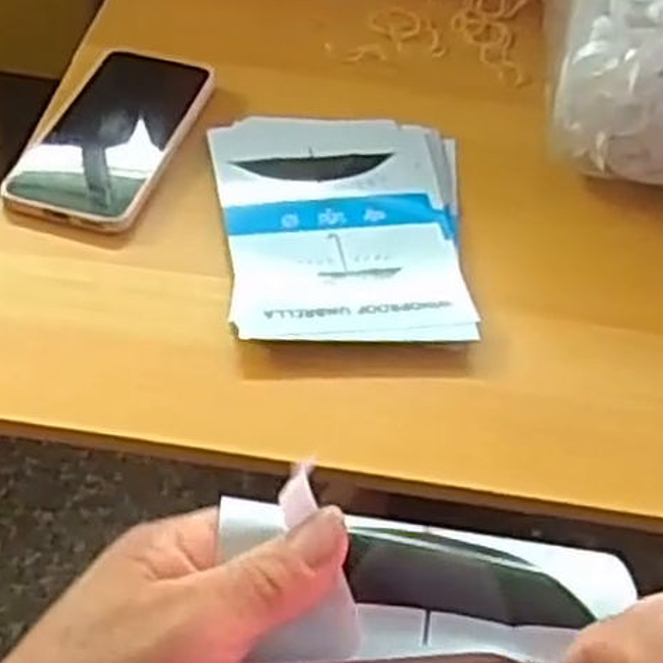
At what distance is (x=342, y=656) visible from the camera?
11.02 inches

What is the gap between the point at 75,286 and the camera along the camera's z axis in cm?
53.8

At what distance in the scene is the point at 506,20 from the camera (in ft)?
2.538

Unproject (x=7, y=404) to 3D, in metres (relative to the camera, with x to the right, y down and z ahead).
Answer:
(-0.153, 0.034, 0.491)

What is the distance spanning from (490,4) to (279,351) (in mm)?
404

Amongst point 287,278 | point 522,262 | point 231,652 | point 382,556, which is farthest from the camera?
point 522,262

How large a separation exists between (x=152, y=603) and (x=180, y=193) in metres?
0.375

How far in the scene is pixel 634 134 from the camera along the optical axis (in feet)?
1.982

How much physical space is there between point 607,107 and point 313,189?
17.3 centimetres

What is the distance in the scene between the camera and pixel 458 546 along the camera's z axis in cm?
29.9

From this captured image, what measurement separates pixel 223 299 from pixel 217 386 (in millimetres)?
53

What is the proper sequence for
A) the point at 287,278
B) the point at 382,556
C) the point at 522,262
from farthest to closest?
the point at 522,262 → the point at 287,278 → the point at 382,556

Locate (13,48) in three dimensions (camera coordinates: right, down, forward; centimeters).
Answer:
(-34.5, -30.7, 111.6)

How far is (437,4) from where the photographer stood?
787mm

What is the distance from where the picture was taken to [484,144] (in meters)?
0.710

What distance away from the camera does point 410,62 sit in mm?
722

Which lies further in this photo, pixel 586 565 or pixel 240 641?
pixel 586 565

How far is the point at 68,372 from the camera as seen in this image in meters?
0.506

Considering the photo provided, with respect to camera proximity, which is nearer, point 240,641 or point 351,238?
point 240,641

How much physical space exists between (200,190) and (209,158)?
2.8 centimetres

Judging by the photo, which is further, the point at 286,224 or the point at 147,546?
the point at 286,224

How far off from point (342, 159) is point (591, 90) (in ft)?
0.487

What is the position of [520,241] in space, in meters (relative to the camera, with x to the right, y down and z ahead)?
(0.132, -0.063, 0.728)
